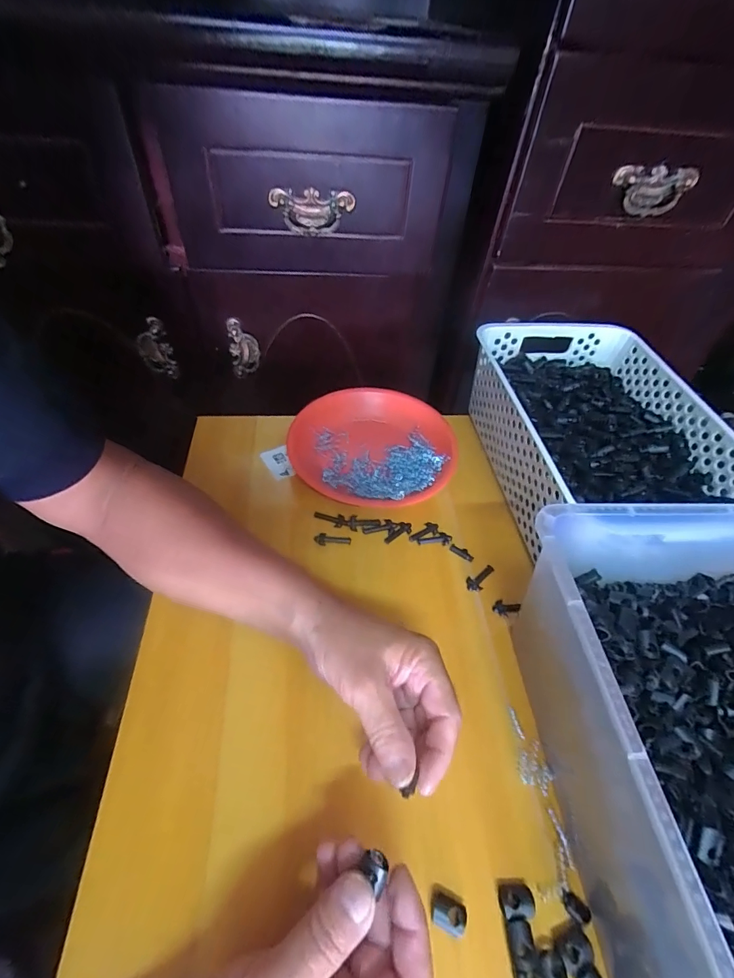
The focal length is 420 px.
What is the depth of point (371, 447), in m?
0.488
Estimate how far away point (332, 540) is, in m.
0.426
